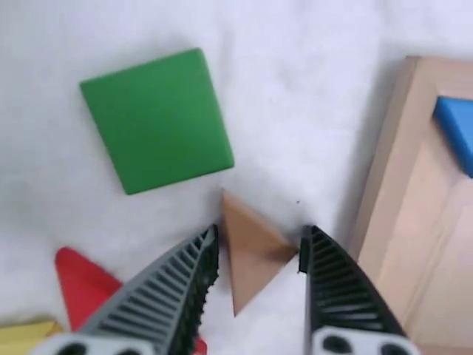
distance camera to the tan triangle (cm):
11
gripper opening for the green square (cm):
3
